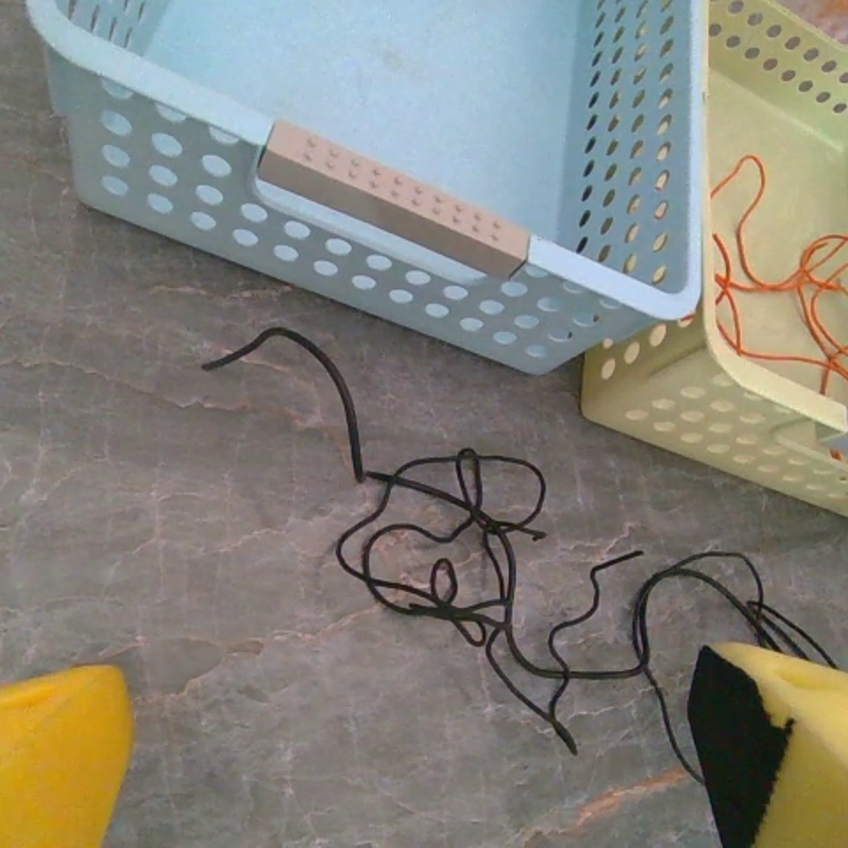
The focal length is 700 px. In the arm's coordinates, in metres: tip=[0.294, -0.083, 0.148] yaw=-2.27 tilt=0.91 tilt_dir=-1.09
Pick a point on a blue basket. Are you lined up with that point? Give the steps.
Blue basket: at (539, 124)
Going straight down, the gripper lands at: (218, 691)
Offset right in the image ≈ 0.134 m
Offset up in the image ≈ 0.264 m
Image right, in the arm's axes = (cos(yaw), sin(yaw)) = (cos(-2.27), sin(-2.27)) = (-0.644, -0.765)
Image up, in the arm's axes = (-sin(yaw), cos(yaw)) = (0.765, -0.644)
Move = offset right · image right + offset up · image up = 0.134 · (-0.644, -0.765) + 0.264 · (0.765, -0.644) = (0.116, -0.273) m
Goal = tip + move = (0.294, -0.083) + (0.116, -0.273) = (0.410, -0.356) m
Distance to move = √(0.116² + (-0.273)²) = 0.297 m
Lined up (within 0.02 m)? 0.297 ≥ 0.02, so no
